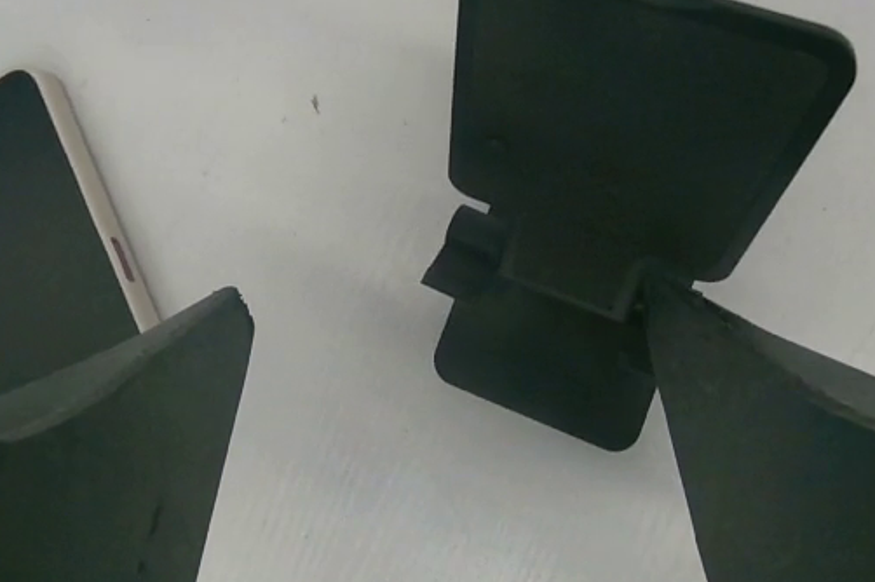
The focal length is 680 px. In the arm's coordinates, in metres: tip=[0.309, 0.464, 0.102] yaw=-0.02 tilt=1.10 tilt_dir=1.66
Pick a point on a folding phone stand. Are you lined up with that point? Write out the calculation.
Folding phone stand: at (644, 140)
Going straight down, the gripper lands at: (497, 319)
Offset right in the image ~ 0.042 m
Offset up in the image ~ 0.030 m
Image right, in the arm's axes = (cos(yaw), sin(yaw)) = (cos(-0.02), sin(-0.02)) = (1.000, -0.020)
Image up, in the arm's axes = (-sin(yaw), cos(yaw)) = (0.020, 1.000)
Move = offset right * image right + offset up * image up = 0.042 * (1.000, -0.020) + 0.030 * (0.020, 1.000) = (0.043, 0.029) m
New position = tip + move = (0.309, 0.464) + (0.043, 0.029) = (0.352, 0.493) m
Distance to move = sqrt(0.043**2 + 0.029**2) = 0.052 m
Lined up (within 0.02 m)? 0.052 >= 0.02, so no
